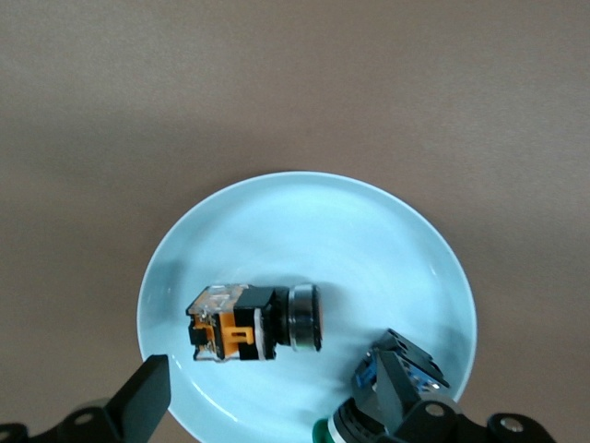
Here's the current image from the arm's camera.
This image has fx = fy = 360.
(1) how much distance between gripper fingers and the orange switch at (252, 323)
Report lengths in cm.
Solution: From the fingertips, the distance to the orange switch at (252, 323) comes to 2.1 cm.
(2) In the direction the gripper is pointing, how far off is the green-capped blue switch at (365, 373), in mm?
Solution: Moving straight along its axis, the tool tip reaches the level of the green-capped blue switch at (365, 373) after 32 mm.
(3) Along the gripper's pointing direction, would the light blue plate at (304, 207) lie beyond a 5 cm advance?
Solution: No.
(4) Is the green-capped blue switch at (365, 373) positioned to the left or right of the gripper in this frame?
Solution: The side of the gripper that the green-capped blue switch at (365, 373) is on is the right.
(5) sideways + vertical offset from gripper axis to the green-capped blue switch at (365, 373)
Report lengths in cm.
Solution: Aligning the claw with the green-capped blue switch at (365, 373) in the tool frame takes 4.8 cm to the right and 2.3 cm down.
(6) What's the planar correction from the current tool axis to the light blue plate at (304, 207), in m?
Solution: In the end effector's frame, pointing the fingers straight at the light blue plate at (304, 207) calls for a shift of 0.014 m to the right and 0.069 m up.
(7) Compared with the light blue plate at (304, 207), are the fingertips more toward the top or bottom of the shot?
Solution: The fingertips are nearer the bottom of the shot than the light blue plate at (304, 207).
